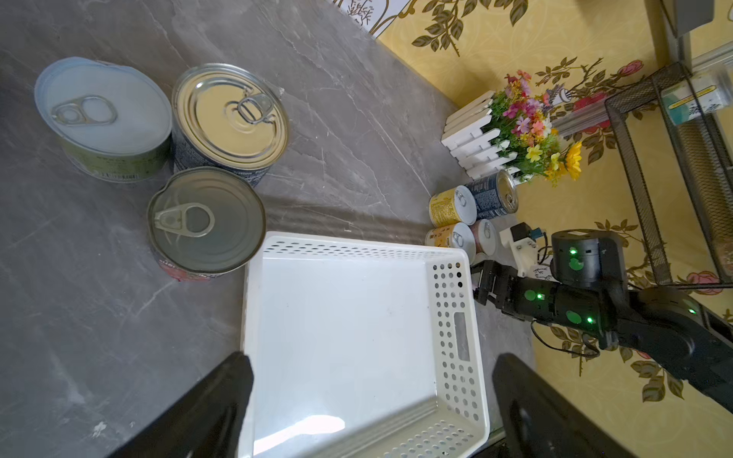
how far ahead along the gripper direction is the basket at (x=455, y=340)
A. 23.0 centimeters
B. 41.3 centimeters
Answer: A
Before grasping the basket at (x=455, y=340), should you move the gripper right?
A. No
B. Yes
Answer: B
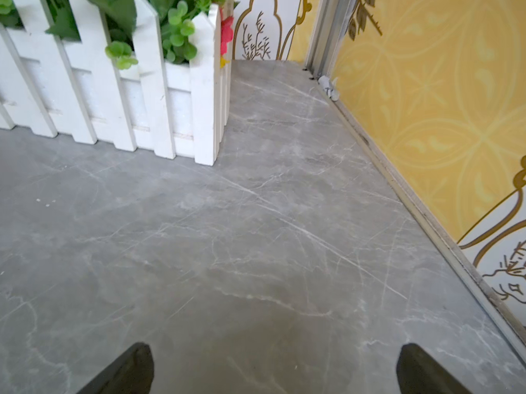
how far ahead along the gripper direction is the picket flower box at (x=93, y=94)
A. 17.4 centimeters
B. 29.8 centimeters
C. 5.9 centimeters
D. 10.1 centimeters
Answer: A
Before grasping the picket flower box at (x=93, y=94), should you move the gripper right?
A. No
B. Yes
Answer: A
